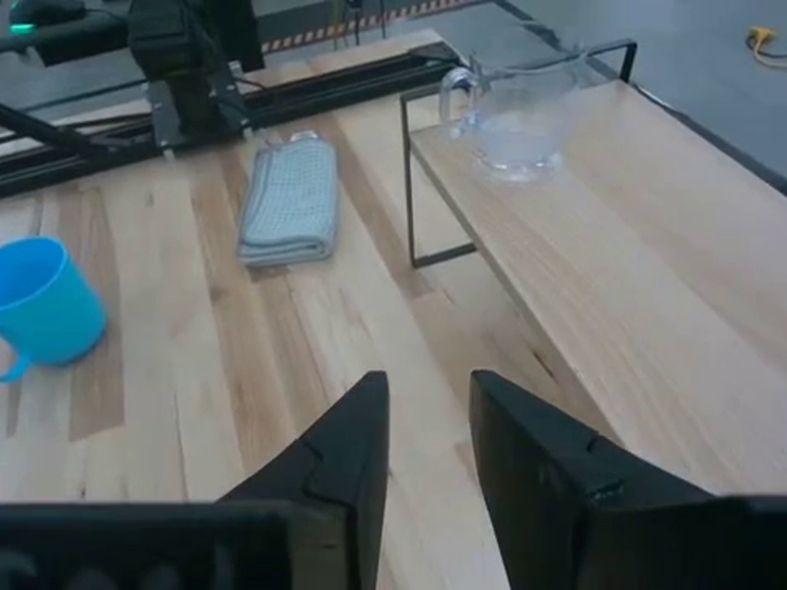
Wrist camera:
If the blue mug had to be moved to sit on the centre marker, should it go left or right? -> Right.
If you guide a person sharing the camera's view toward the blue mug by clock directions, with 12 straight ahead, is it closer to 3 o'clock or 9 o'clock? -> 9 o'clock.
